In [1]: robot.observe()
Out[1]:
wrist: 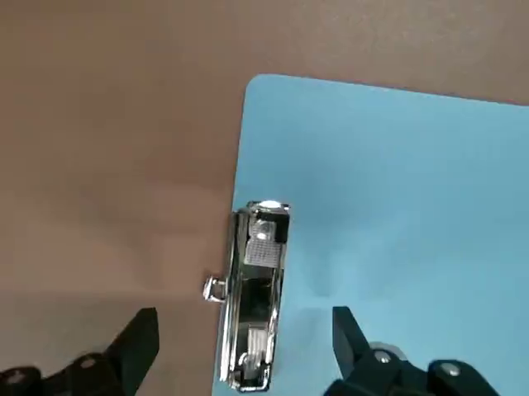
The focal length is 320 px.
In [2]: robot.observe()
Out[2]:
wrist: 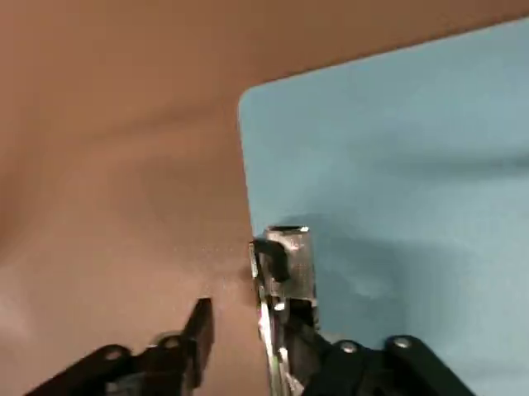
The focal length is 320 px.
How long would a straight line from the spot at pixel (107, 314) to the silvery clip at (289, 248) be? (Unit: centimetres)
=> 16.1
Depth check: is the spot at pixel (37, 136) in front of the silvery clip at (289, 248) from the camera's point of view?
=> nope
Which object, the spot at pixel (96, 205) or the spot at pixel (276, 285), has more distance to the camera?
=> spot at pixel (96, 205)
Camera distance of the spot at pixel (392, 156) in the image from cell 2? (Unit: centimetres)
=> 13.0
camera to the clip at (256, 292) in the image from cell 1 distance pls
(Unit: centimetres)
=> 15.5
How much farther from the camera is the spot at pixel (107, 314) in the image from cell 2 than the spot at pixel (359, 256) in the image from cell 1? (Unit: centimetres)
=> 6.5
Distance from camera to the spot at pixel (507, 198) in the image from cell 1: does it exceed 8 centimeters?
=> yep
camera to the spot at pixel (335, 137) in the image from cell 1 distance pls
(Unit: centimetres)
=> 15.5
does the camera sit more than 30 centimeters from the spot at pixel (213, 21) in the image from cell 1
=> nope
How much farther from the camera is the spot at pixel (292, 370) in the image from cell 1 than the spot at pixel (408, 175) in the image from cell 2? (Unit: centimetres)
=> 3.6
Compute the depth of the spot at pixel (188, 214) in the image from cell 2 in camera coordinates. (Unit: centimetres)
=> 17.9
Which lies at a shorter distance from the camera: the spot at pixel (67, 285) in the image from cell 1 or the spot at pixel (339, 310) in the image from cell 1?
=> spot at pixel (339, 310) in the image from cell 1
